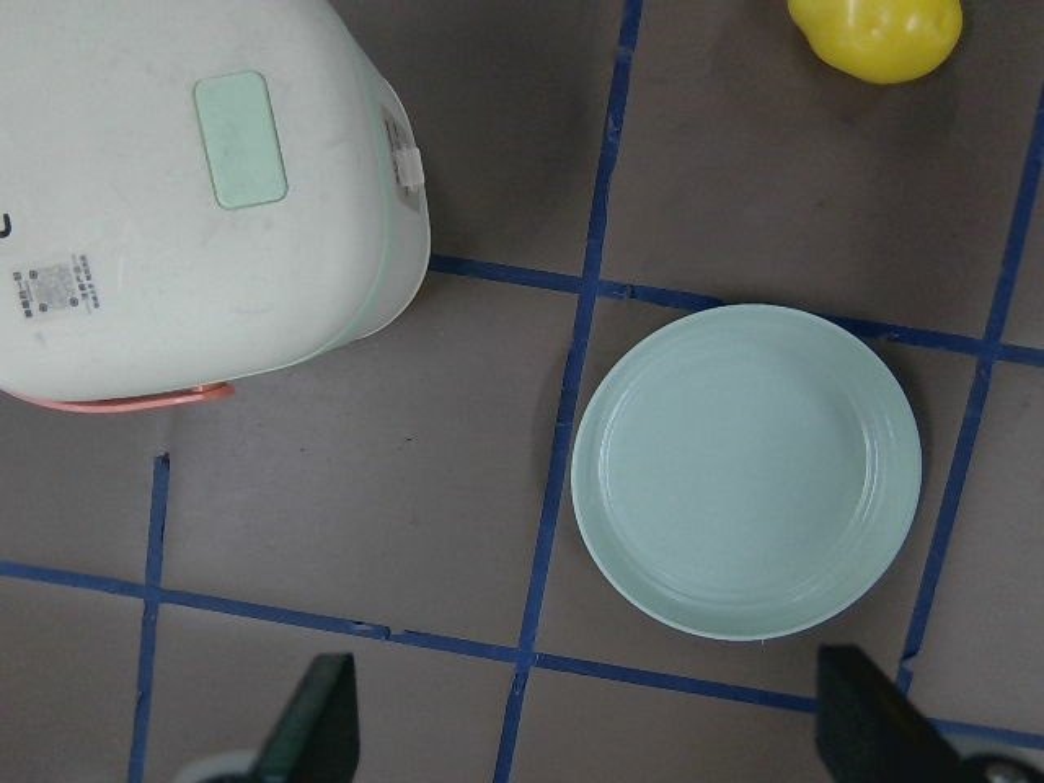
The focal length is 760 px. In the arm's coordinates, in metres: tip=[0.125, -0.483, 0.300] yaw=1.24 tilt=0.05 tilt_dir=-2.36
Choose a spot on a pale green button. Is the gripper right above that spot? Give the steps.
Pale green button: at (234, 105)
Going straight down, the gripper lands at: (570, 447)
Error right in the picture ≈ -0.115 m
Error up in the picture ≈ 0.151 m
Picture right, in the arm's axes = (cos(yaw), sin(yaw)) = (cos(1.24), sin(1.24)) = (0.325, 0.946)
Picture up, in the arm's axes = (-sin(yaw), cos(yaw)) = (-0.946, 0.325)
Move = error right × picture right + error up × picture up = -0.115 × (0.325, 0.946) + 0.151 × (-0.946, 0.325) = (-0.180, -0.060) m
New position = tip + move = (0.125, -0.483) + (-0.180, -0.060) = (-0.055, -0.543) m
Distance to move = √((-0.180)² + (-0.060)²) = 0.190 m
Lined up (within 0.02 m)? 0.190 ≥ 0.02, so no
